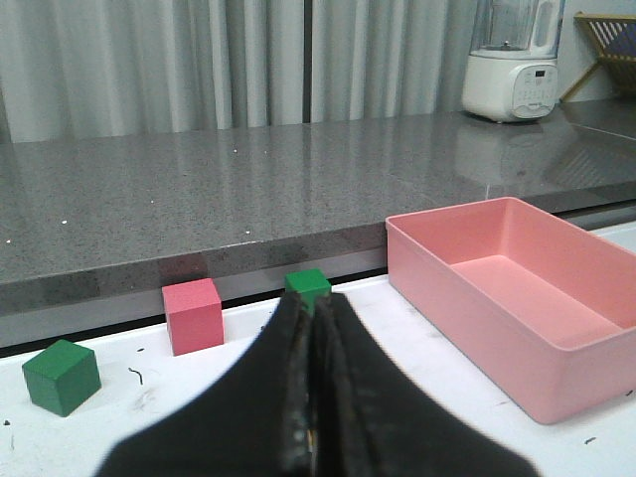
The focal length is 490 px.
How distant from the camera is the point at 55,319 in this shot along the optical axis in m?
0.579

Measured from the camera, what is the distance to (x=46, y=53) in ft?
3.350

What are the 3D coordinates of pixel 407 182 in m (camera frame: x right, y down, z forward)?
(0.158, -0.061, 0.865)

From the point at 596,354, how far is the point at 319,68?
95.3 cm

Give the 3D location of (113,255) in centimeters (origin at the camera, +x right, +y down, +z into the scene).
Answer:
(-25.0, 4.8, 59.8)

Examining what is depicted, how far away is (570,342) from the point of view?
1.985ft

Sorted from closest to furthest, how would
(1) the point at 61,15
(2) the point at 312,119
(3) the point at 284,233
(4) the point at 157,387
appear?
(4) the point at 157,387
(3) the point at 284,233
(1) the point at 61,15
(2) the point at 312,119

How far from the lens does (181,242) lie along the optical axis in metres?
0.630

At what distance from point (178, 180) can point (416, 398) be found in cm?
81.4

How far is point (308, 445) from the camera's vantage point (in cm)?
6.8

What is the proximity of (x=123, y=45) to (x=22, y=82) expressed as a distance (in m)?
0.215

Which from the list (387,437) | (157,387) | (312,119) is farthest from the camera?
(312,119)

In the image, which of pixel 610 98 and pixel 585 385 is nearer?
pixel 585 385

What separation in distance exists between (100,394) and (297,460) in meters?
0.534

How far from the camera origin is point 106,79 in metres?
1.056

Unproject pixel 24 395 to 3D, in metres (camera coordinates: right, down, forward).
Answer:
(-0.309, 0.187, 0.514)

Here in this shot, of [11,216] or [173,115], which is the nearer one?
[11,216]

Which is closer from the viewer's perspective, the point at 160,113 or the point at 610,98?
the point at 160,113

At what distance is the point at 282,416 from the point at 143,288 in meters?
0.580

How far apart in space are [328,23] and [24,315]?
0.935 meters

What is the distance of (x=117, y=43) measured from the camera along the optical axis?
1044 mm

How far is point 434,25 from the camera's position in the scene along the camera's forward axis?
4.295 feet

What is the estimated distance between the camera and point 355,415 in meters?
0.070
